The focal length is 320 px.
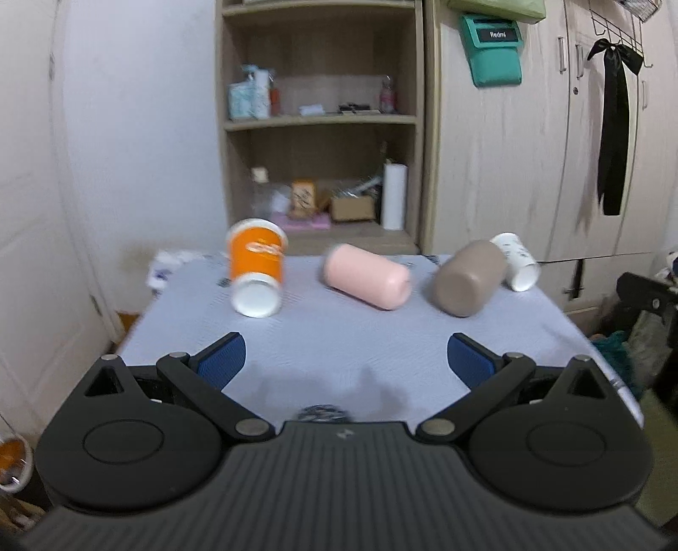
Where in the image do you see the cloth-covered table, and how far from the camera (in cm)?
(339,339), 34.1 cm

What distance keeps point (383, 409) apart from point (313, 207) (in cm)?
72.9

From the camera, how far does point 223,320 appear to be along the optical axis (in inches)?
14.36

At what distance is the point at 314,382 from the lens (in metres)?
0.284

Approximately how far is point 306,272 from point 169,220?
89.0cm

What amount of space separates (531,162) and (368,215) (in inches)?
18.42

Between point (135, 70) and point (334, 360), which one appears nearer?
point (334, 360)

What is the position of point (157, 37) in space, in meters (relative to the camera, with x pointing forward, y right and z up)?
(0.770, -0.663, 0.802)

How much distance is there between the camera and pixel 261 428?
60 millimetres

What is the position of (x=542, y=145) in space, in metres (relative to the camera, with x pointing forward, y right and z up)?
(0.629, 0.491, 0.286)

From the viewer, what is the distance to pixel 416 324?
0.364 m

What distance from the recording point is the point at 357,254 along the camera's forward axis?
39.8 cm

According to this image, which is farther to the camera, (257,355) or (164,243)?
(164,243)

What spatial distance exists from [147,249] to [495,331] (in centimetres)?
128.0

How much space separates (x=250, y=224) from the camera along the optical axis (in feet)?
1.431

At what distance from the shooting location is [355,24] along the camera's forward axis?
70.7 centimetres

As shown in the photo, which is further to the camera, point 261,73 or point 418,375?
point 261,73

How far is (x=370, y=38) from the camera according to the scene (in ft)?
2.567
